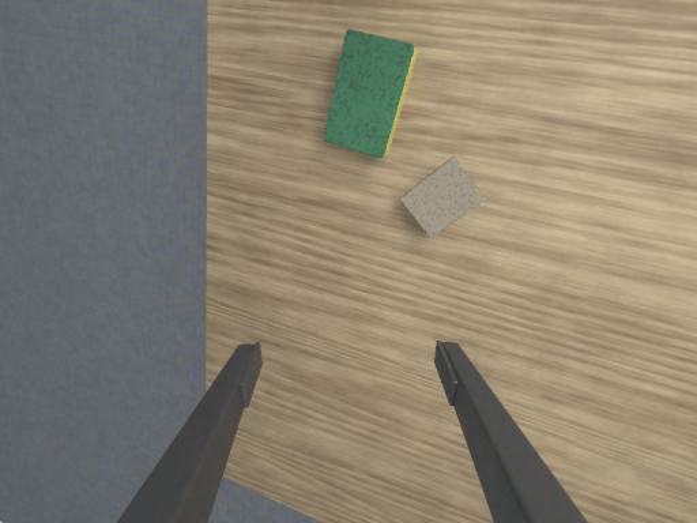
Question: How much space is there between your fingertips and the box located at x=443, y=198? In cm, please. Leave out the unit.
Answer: 26.6

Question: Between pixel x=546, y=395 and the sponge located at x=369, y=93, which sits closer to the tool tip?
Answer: sponge located at x=369, y=93

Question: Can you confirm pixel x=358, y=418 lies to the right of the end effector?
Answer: Yep.

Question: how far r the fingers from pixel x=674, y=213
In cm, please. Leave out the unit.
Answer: 36.8

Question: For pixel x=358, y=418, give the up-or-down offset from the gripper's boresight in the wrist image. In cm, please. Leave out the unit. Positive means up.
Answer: -34.0

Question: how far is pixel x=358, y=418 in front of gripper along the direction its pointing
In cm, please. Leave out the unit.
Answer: 27.9

